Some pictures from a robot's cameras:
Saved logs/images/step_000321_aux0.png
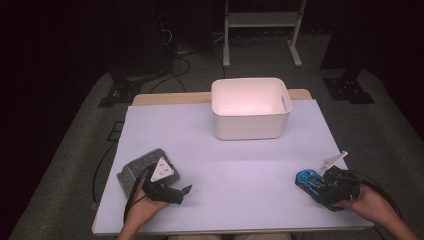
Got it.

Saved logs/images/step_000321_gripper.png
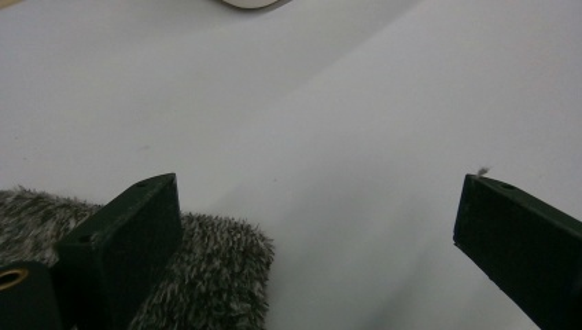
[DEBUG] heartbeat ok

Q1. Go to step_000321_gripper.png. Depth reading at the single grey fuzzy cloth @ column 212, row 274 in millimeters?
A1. 105 millimetres.

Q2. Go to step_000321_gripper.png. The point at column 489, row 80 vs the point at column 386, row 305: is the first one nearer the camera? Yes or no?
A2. No.

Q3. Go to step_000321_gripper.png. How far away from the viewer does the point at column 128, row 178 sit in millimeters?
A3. 166 millimetres.

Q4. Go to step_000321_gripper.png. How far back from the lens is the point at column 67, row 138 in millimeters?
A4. 185 millimetres.

